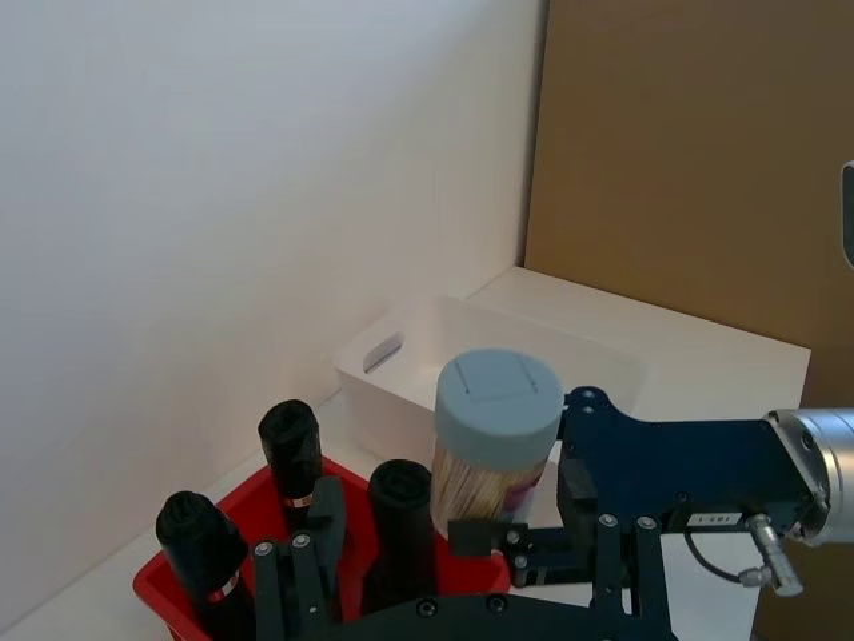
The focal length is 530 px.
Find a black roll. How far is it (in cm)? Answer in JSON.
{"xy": [288, 433], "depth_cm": 39.7}
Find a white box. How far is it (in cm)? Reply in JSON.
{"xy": [390, 366], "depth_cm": 66.1}
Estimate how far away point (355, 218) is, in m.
0.63
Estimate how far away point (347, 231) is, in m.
0.62
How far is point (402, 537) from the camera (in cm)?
35.3
